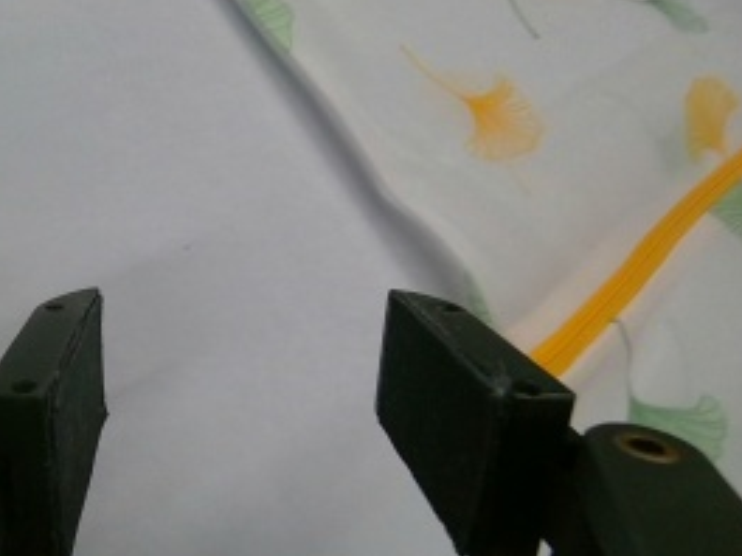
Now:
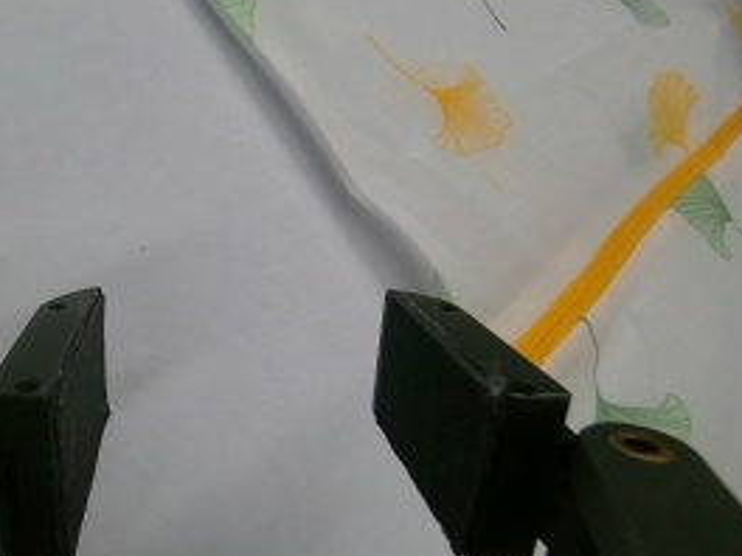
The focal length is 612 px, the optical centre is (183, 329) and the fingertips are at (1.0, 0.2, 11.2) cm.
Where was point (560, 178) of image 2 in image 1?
[593, 182]
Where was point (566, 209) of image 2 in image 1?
[599, 212]
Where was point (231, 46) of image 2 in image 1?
[269, 57]
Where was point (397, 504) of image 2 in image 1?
[408, 504]
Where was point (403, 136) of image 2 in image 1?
[435, 142]
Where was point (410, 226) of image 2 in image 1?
[442, 228]
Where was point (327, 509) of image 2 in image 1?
[342, 508]
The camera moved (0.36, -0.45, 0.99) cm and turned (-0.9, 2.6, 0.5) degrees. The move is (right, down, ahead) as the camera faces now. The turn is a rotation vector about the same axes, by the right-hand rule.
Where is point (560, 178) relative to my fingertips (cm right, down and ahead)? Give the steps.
Match in image 1: (593, 182)
Lens distortion: small
Corrected for the turn = (593, 182) rotated by (0.9, -2.6, -0.5) degrees = (554, 173)
Disparity in x = 554 - 560 = -6 px, too small to triangulate
Depth by eye: about 23.7 cm
Right of the camera: about 14.8 cm
Down from the camera: about -5.9 cm
From the fingertips = (right, down, depth) - fingertips = (14.8, -5.9, 23.7) - (1.0, 0.2, 11.2) = (13.8, -6.1, 12.5) cm
Is that point where the fingertips would close? no
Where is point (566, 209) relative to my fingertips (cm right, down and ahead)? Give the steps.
Match in image 1: (599, 212)
Lens distortion: small
Corrected for the turn = (599, 212) rotated by (0.9, -2.6, -0.5) degrees = (560, 202)
Disparity in y = 202 - 209 = -7 px, too small to triangulate
Depth by eye: about 23.2 cm
Right of the camera: about 14.7 cm
Down from the camera: about -4.6 cm
From the fingertips = (right, down, depth) - fingertips = (14.7, -4.6, 23.2) - (1.0, 0.2, 11.2) = (13.7, -4.8, 12.0) cm
Is that point where the fingertips would close? no
